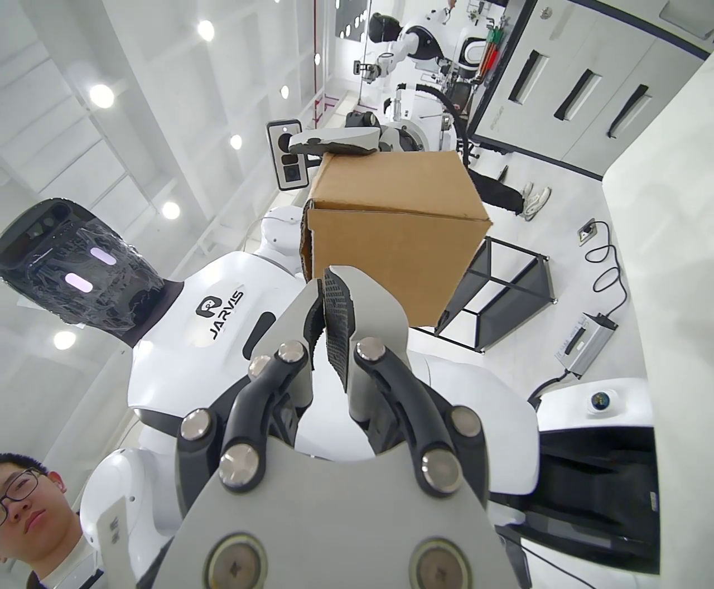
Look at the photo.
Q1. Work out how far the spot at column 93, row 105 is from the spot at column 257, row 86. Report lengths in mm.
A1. Roughly 2741 millimeters in a straight line.

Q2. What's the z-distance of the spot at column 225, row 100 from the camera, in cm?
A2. Roughly 431.9 centimeters.

